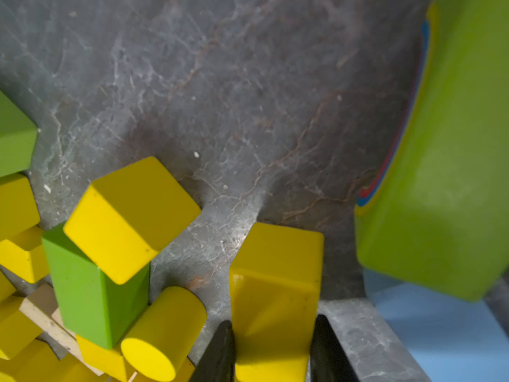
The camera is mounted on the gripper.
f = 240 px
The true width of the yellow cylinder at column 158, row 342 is 29 millimeters.
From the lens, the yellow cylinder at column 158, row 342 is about 108 millimeters away.
